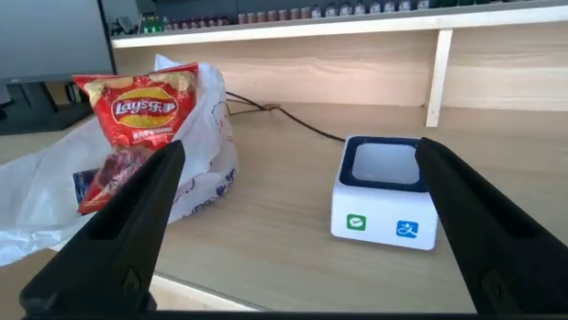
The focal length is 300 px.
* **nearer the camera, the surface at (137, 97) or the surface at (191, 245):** the surface at (191, 245)
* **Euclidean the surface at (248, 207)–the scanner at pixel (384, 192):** 0.161 meters
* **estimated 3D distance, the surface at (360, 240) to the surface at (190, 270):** 0.155 meters
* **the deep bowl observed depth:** no deep bowl in this image
